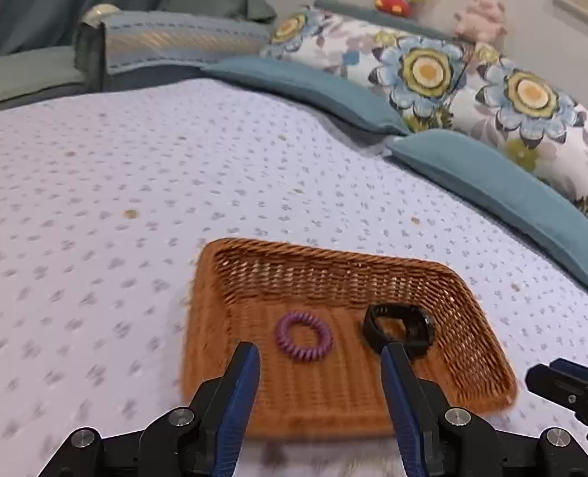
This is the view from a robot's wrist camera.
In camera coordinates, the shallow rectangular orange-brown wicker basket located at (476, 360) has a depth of 12 inches.
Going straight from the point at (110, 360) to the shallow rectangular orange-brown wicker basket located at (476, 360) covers 14 inches.
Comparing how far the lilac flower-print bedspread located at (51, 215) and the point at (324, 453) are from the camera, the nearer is the point at (324, 453).
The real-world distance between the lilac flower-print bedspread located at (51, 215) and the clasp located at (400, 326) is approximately 18 inches.
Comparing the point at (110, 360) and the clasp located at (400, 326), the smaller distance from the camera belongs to the point at (110, 360).
